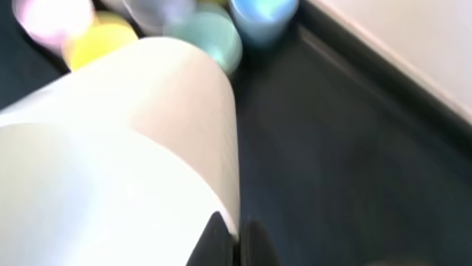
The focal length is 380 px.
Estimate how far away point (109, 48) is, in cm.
39.6
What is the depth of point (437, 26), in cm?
37.3
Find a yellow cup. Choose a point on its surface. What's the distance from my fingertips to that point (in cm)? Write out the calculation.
Where the fingertips would meet: pixel (235, 218), depth ≈ 9.9 cm
Yellow cup: pixel (110, 34), depth ≈ 39.9 cm
Forward = object depth - fingertip depth = 39.9 - 9.9 = 30.0 cm
Right of the fingertips ≈ -13.2 cm
Down from the fingertips ≈ -10.3 cm
Total distance = sqrt(forward^2 + right^2 + down^2) = sqrt(30.0^2 + (-13.2)^2 + (-10.3)^2) = 34.4 cm
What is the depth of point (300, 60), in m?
0.482
